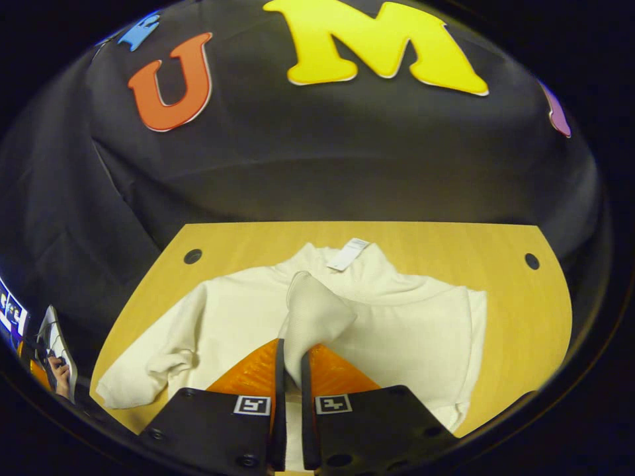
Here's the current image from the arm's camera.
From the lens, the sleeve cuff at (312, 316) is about 15.9 cm away.
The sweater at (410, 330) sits 26.5 cm from the camera.
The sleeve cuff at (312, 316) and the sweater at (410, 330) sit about 19.7 cm from each other.
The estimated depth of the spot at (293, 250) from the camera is 45.2 cm.
